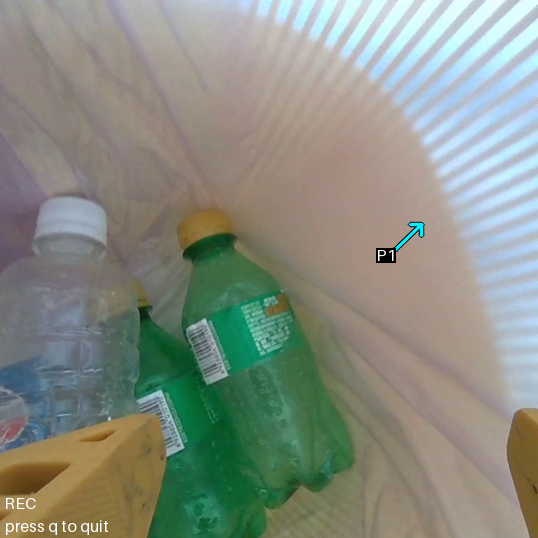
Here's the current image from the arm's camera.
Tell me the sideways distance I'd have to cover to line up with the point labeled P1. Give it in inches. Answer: right 1.2 inches
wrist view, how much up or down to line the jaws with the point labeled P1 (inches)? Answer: up 0.8 inches
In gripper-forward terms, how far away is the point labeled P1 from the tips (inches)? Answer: 3.1 inches
